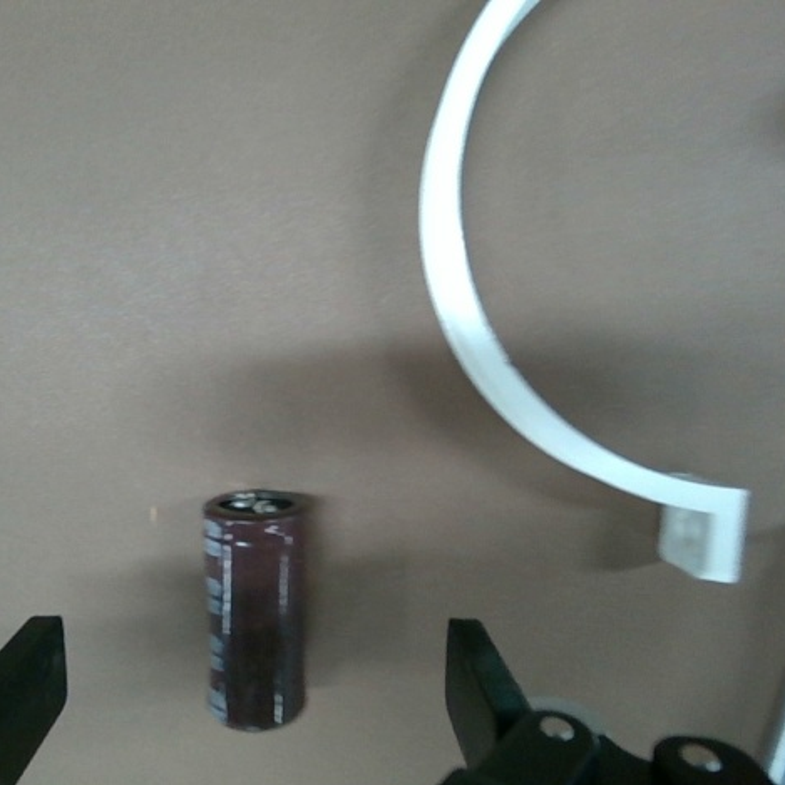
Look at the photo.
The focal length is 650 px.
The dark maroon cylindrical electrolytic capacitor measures 0.028 meters across.
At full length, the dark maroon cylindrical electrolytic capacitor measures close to 0.068 meters.
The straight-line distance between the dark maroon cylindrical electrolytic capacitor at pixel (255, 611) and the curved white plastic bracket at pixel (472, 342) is 0.093 meters.
